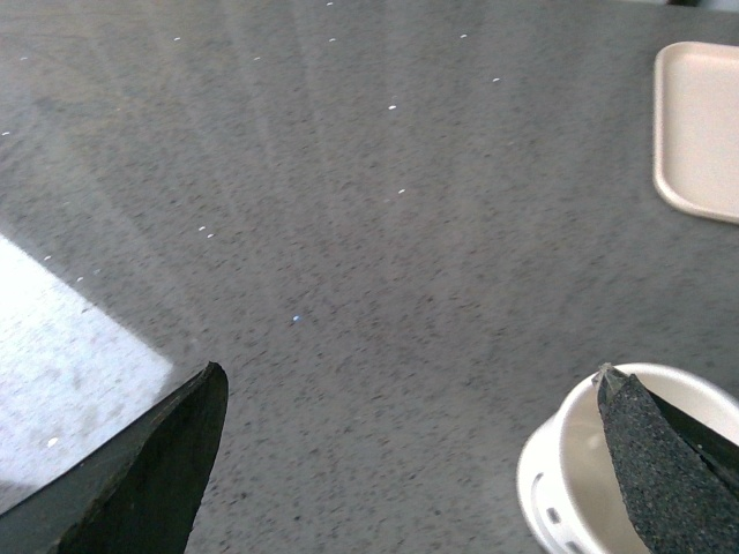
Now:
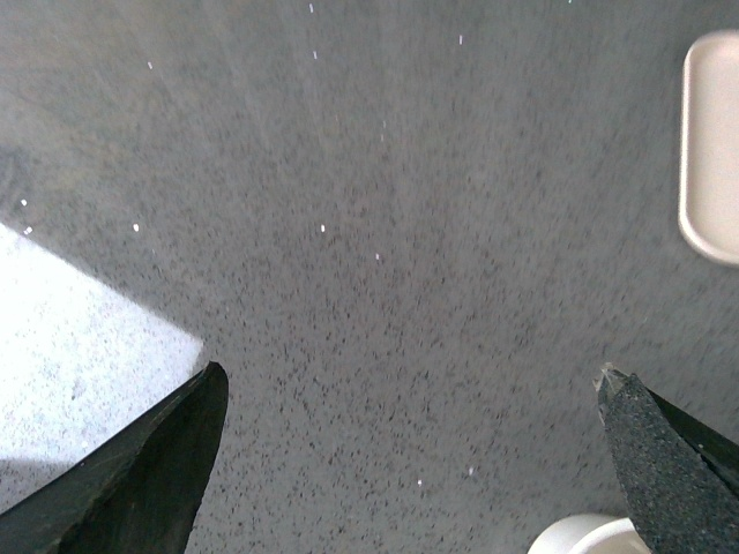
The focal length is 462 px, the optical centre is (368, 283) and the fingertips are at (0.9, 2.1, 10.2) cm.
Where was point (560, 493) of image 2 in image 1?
[554, 399]
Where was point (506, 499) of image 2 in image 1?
[505, 403]
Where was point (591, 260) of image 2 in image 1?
[579, 210]
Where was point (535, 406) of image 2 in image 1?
[530, 326]
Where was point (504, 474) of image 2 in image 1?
[503, 383]
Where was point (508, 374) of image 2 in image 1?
[506, 299]
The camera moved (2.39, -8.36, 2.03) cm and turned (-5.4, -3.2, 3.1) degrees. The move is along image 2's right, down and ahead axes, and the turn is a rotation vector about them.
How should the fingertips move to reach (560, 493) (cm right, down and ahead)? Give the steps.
Match in image 1: (554, 399)
Lens distortion: small
With the camera's turn undone = (554, 399) rotated by (5.4, 3.2, -3.1) degrees = (586, 345)
Disparity in y = 345 - 493 = -148 px
Pixels from centre = 345 - 283 = 62 px
Depth = (focal length * move down - pixels from centre * move ahead) / disparity = (462 * (-8.36) - 62 * 2.03) / (-148) = (-3862.32 - 125.86) / (-148) = -3988.18 / (-148) = 26.9 cm
Right of the camera = (x - centre x) * depth / focal length = (560 - 368) * 26.9 / 462 = 11.2 cm
Down from the camera = (y - centre y) * depth / focal length = (493 - 283) * 26.9 / 462 = 12.2 cm
From the fingertips = (right, down, depth) - fingertips = (11.2, 12.2, 26.9) - (0.9, 2.1, 10.2) = (10.3, 10.1, 16.7) cm
Between the fingers? no
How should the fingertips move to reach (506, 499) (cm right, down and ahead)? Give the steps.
Match in image 1: (505, 403)
Lens distortion: small
With the camera's turn undone = (505, 403) rotated by (5.4, 3.2, -3.1) degrees = (536, 351)
Disparity in y = 351 - 499 = -148 px
Pixels from centre = 351 - 283 = 68 px
Depth = (focal length * move down - pixels from centre * move ahead) / disparity = (462 * (-8.36) - 68 * 2.03) / (-148) = (-3862.32 - 138.04) / (-148) = -4000.36 / (-148) = 27.0 cm
Right of the camera = (x - centre x) * depth / focal length = (506 - 368) * 27.0 / 462 = 8.1 cm
Down from the camera = (y - centre y) * depth / focal length = (499 - 283) * 27.0 / 462 = 12.6 cm
From the fingertips = (right, down, depth) - fingertips = (8.1, 12.6, 27.0) - (0.9, 2.1, 10.2) = (7.2, 10.5, 16.8) cm
Between the fingers? no
